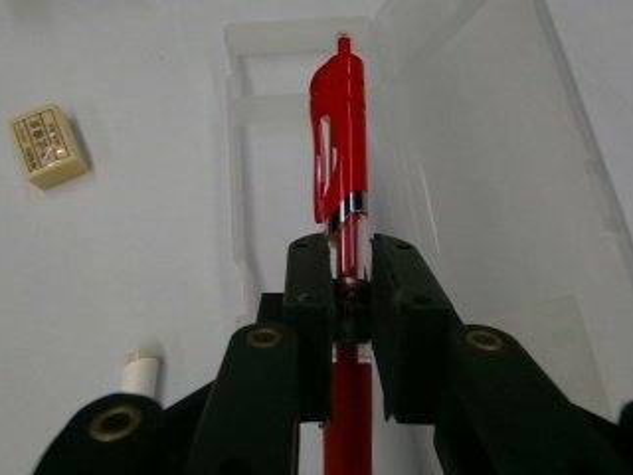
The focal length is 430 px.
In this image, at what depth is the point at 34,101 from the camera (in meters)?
0.21

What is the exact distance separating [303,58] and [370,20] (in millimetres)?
44

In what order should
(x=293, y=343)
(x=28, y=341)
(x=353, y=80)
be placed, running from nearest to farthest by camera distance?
1. (x=293, y=343)
2. (x=353, y=80)
3. (x=28, y=341)

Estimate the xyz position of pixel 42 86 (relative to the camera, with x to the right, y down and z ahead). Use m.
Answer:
(-0.137, -0.076, 0.210)

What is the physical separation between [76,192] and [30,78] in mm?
71

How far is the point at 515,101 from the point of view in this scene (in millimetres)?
134

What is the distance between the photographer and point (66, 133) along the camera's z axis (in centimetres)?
18.8

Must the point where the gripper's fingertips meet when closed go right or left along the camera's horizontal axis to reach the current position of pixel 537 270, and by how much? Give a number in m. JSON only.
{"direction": "right", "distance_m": 0.058}

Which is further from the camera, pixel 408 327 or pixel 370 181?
pixel 370 181

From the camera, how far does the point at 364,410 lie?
0.09 metres

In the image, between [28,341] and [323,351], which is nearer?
[323,351]

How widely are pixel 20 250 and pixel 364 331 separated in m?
0.17

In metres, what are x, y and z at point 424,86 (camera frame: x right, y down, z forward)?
(0.055, -0.077, 0.219)

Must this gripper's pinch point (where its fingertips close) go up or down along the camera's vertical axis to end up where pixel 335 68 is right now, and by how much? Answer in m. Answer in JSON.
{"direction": "up", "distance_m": 0.046}

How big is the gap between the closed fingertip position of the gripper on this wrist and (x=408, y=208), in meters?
0.09

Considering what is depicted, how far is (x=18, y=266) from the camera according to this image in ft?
0.59

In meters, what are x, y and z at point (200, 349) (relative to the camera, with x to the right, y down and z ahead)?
(-0.047, 0.045, 0.173)

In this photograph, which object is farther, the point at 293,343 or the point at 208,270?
the point at 208,270

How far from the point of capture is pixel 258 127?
20.7 cm

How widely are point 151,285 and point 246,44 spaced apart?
133 mm

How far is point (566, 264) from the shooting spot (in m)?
0.12

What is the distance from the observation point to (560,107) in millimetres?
119

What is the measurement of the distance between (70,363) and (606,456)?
18.0cm

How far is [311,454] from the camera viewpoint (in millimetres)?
162

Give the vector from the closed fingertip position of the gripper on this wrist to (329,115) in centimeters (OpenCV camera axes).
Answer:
(-0.3, -3.4, -1.4)

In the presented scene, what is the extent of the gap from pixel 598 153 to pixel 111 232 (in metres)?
0.23

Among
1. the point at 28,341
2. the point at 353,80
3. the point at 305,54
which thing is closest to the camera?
the point at 353,80
